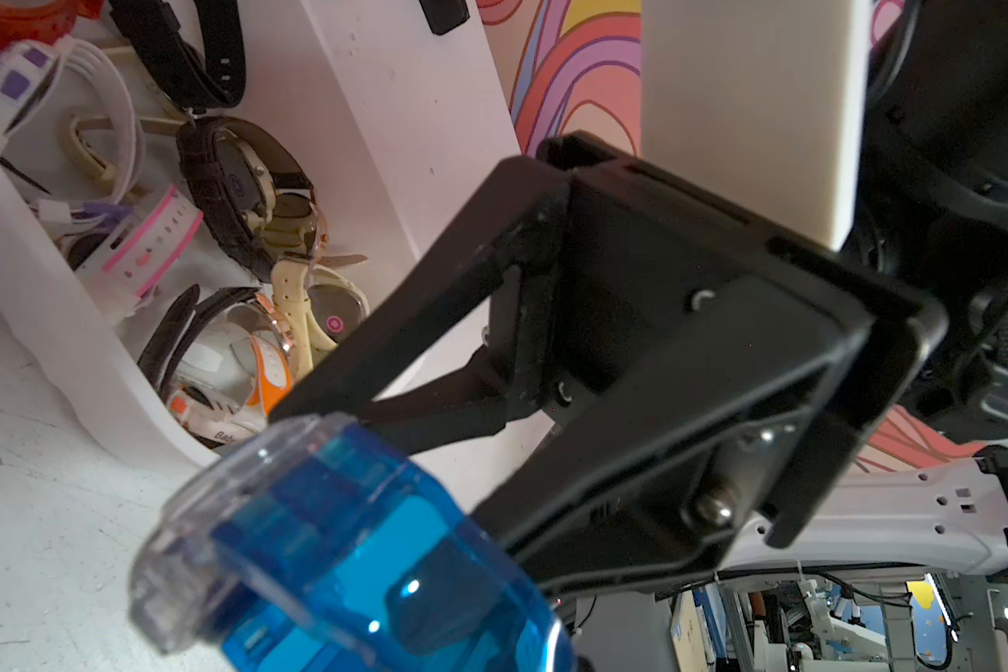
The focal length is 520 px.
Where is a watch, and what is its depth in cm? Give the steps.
Position in the image: (209, 85)
Edges: (115, 23), (237, 10)
Apparent size = √((237 − 115)² + (23 − 10)²) = 123 px
Physical size ≈ 5.1 cm
Depth = focal length × physical size / apparent size = 520 × 5.1 / 123 = 21.6 cm
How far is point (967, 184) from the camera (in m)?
0.139
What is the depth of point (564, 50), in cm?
61.1
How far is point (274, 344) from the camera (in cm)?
23.4
